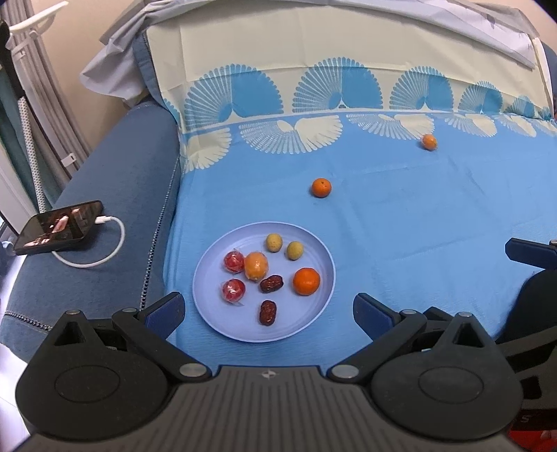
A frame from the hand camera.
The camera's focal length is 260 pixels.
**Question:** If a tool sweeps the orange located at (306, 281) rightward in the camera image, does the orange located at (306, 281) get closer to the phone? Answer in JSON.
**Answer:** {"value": "no"}

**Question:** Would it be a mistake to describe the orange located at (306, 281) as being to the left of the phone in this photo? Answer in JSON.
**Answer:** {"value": "yes"}

